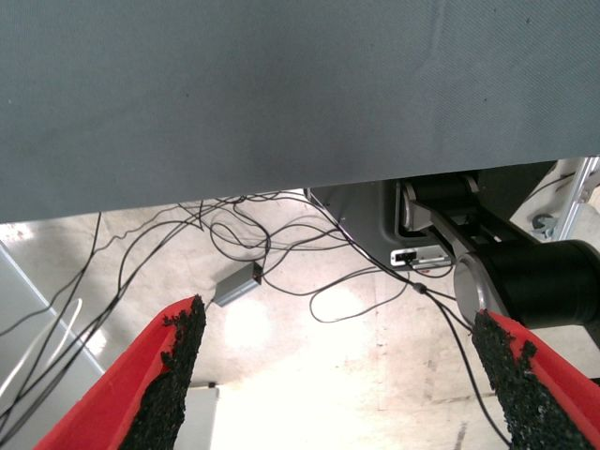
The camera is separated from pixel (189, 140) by 20.0 centimeters.
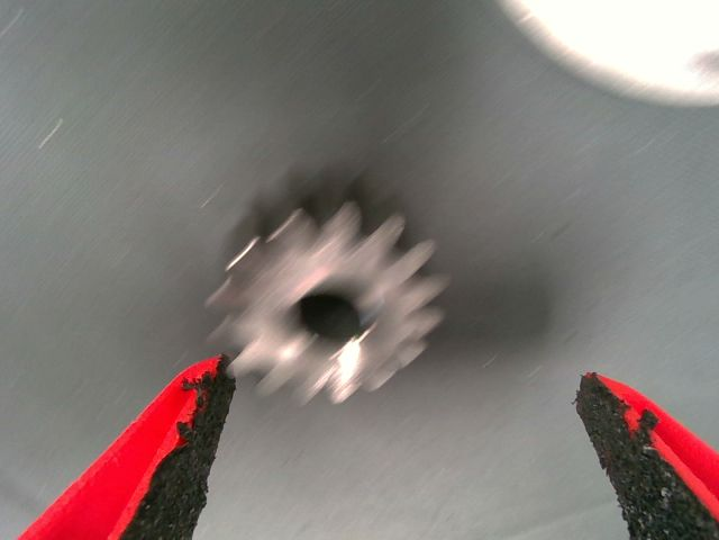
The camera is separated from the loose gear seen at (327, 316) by 8.8 centimeters.
